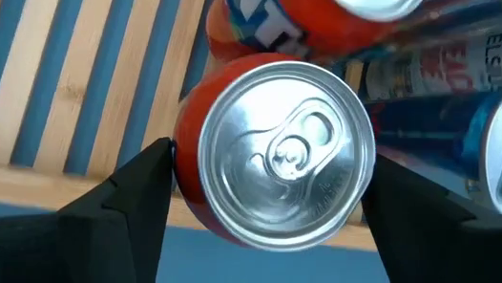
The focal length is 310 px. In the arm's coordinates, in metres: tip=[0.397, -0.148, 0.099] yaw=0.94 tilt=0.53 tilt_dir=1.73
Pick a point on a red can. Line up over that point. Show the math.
Red can: pixel (273, 151)
Spot straight below the gripper: (275, 163)
Offset right in the picture ≈ -0.013 m
Offset up in the picture ≈ 0.007 m
Picture right, in the arm's axes = (cos(yaw), sin(yaw)) = (cos(0.94), sin(0.94)) = (0.590, 0.808)
Picture up, in the arm's axes = (-sin(yaw), cos(yaw)) = (-0.808, 0.590)
Move = offset right × picture right + offset up × picture up = -0.013 × (0.590, 0.808) + 0.007 × (-0.808, 0.590) = (-0.013, -0.006) m
New position = tip + move = (0.397, -0.148) + (-0.013, -0.006) = (0.384, -0.154) m
Distance to move = √((-0.013)² + (-0.006)²) = 0.014 m
Lined up before the move (within 0.02 m)? 0.014 < 0.02, so yes
